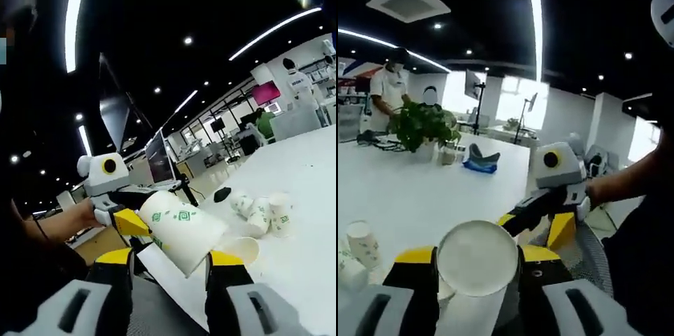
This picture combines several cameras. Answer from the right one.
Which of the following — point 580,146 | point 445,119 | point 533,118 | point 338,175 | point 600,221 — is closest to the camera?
point 580,146

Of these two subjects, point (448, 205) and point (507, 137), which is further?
point (507, 137)

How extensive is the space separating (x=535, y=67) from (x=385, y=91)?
4.373m

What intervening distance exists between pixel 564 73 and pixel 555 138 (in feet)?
6.969

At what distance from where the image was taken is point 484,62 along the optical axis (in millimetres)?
4555

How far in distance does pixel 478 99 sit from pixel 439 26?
93.89 inches

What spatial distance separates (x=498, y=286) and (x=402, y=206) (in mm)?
460

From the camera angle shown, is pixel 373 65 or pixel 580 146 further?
pixel 373 65

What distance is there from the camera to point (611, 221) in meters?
2.492

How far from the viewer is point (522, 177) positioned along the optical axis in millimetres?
944

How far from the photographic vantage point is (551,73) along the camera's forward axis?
4.323m

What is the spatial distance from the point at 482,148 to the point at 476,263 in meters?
1.357

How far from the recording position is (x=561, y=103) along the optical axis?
5.203 meters

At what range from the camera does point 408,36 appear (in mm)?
2822

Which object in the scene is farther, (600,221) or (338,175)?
(600,221)

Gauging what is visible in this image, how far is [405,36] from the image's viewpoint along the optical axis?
2.800 meters

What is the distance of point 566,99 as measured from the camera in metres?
5.166

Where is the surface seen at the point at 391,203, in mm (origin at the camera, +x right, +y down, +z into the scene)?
(-338, 111, 415)

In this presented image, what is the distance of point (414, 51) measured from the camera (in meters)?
3.640

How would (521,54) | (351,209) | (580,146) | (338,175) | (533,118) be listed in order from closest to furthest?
(580,146)
(351,209)
(338,175)
(521,54)
(533,118)

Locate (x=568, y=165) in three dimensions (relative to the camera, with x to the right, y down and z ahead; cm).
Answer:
(9.2, -0.3, 23.6)

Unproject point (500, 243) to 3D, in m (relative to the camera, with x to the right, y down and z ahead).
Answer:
(-0.002, 0.046, 0.097)

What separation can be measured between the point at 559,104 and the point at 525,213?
571.0 centimetres
